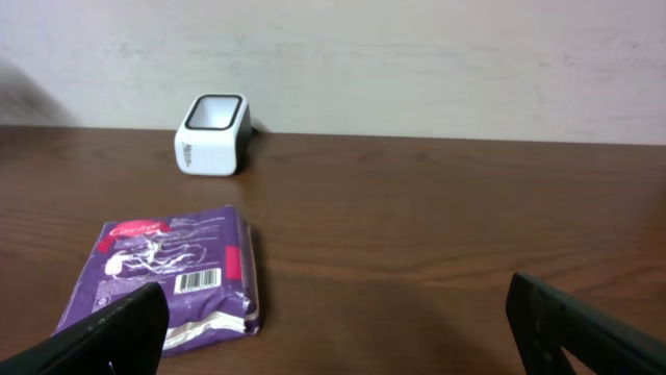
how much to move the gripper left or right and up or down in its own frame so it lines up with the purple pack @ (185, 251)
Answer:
116 millimetres left, 87 millimetres down
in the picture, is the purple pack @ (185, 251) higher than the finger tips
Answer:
Yes
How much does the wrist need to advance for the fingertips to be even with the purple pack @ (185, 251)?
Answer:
Around 149 millimetres
